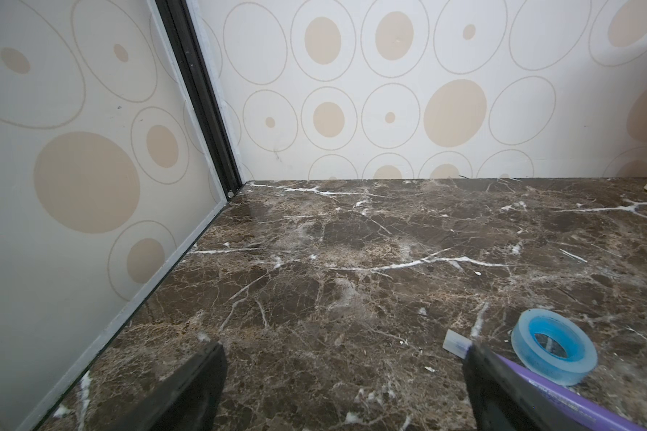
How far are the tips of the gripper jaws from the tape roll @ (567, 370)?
180 mm
